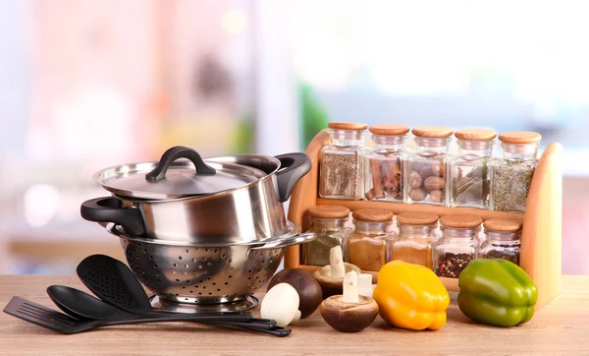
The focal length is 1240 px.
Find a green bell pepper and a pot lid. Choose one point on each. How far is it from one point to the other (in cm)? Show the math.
Green bell pepper: at (497, 292), depth: about 135.1 cm
Pot lid: at (175, 176), depth: about 138.3 cm
Difference across the image: about 37.5 cm
Depth difference = 138.3 - 135.1 = 3.2 cm
Straight-line distance = sqrt(difference across the image^2 + depth difference^2) = sqrt(37.5^2 + 3.2^2) = 37.6 cm
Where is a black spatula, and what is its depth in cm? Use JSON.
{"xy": [90, 325], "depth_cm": 133.7}
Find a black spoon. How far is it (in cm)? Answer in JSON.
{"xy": [112, 313], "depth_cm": 136.2}
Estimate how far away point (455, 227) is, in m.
1.43
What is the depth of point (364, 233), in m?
1.48
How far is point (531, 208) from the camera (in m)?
1.40
